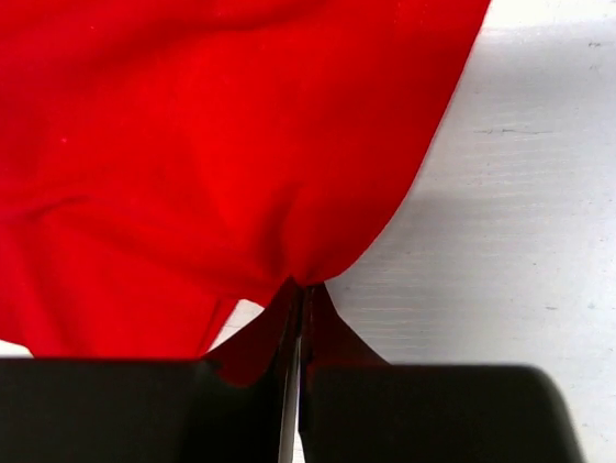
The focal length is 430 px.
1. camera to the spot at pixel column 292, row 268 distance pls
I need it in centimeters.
I'd say 14.4 centimeters.
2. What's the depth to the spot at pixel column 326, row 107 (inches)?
Close to 4.8 inches.
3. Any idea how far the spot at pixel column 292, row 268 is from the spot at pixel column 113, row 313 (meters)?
It comes to 0.078 meters.
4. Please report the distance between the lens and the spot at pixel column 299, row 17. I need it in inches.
It's about 4.5 inches away.
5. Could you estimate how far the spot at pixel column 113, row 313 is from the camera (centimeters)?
About 16.9 centimeters.
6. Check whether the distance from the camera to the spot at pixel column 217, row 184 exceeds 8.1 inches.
No
